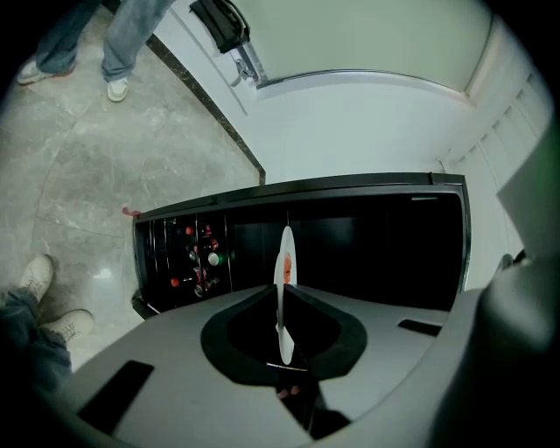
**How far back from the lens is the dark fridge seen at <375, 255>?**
Roughly 40 cm.

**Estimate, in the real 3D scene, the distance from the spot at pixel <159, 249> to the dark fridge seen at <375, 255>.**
The distance is about 83 cm.

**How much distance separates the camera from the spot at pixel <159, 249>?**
Its depth is about 42 cm.

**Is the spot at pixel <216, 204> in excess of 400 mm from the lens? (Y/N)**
N

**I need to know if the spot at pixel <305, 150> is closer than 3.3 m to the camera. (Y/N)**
Y

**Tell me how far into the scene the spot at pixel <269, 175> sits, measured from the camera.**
183 cm from the camera.

